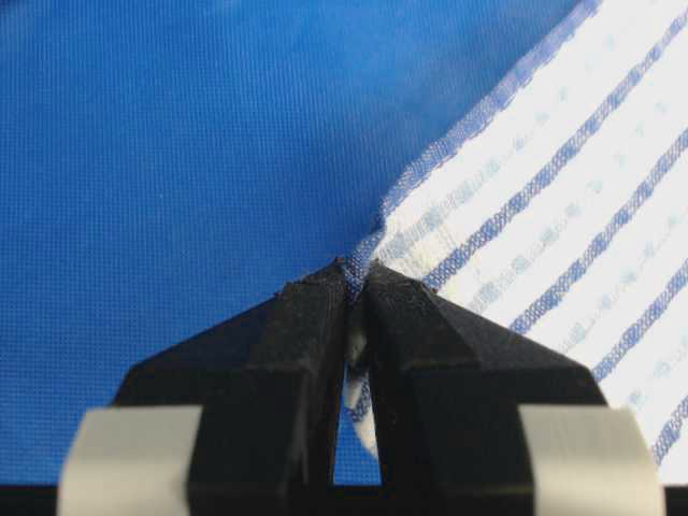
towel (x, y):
x=559, y=183
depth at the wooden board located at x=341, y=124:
not in frame
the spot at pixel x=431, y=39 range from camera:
219 millimetres
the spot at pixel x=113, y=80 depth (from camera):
212 millimetres
